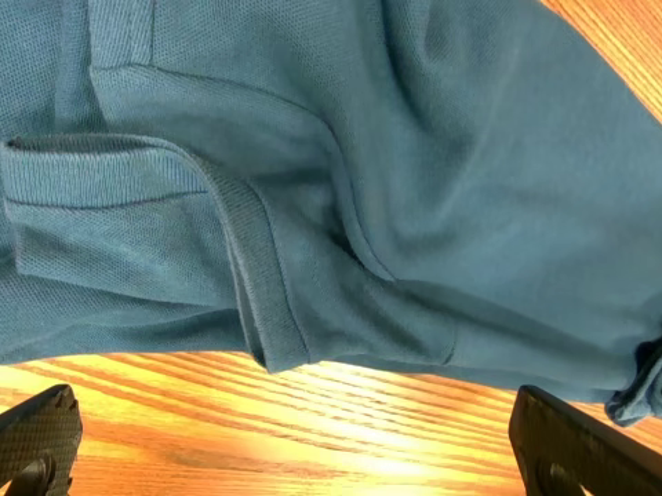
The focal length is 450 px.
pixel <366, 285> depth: 8.8 in
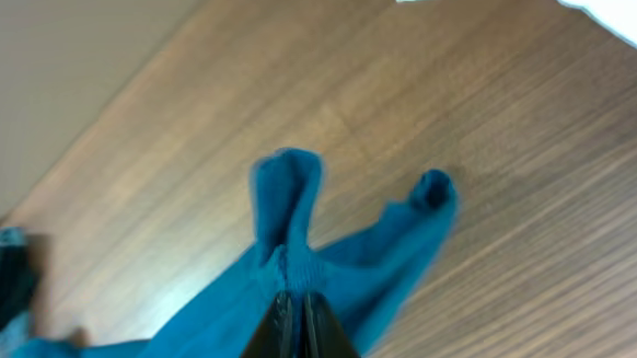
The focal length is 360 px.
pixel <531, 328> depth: 11.2 in
